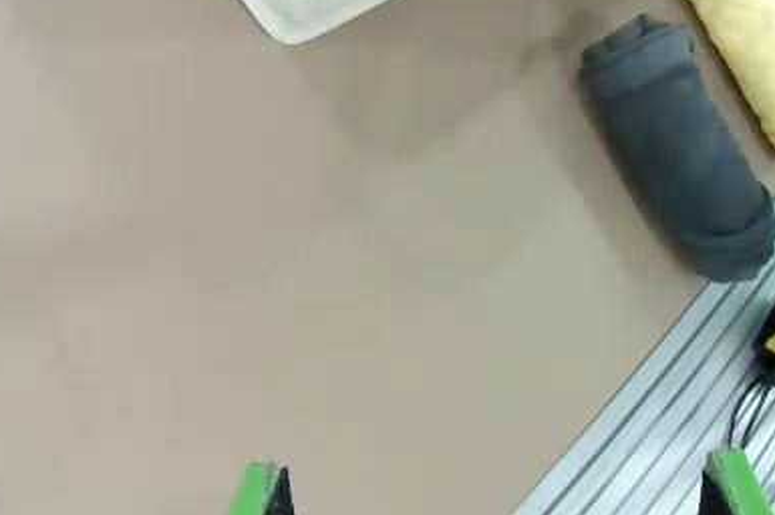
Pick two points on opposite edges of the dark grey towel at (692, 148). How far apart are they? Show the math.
Actual span: about 8.0 cm
Edges: (632, 178), (730, 130)
Span in the image = sqrt((730 - 632)^2 + (178 - 130)^2) = 109 px
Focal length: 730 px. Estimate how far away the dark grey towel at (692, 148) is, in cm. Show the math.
Distance from the camera = focal length * actual span / span in the image = 730 * 8.0 / 109 = 53.6 cm
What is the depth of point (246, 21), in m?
0.398
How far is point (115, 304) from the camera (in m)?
0.343
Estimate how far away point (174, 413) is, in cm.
35.2
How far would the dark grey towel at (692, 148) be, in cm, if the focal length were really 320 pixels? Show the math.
Distance from the camera = focal length * actual span / span in the image = 320 * 8.0 / 109 = 23.5 cm
